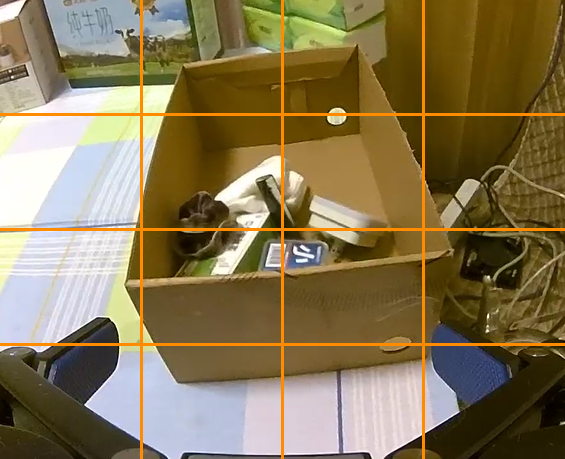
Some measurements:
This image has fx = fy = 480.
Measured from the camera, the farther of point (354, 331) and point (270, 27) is point (270, 27).
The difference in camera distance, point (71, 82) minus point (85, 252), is two hundred ninety millimetres.
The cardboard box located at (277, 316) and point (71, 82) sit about six hundred ninety-nine millimetres from each other.
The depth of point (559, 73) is seven hundred forty-six millimetres.
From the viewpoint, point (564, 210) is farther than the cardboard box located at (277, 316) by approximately four hundred forty-four millimetres.
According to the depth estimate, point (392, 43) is eight hundred thirty-three millimetres from the camera.
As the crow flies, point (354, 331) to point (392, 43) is six hundred sixty-seven millimetres.
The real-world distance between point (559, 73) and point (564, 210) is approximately two hundred fifty-four millimetres.
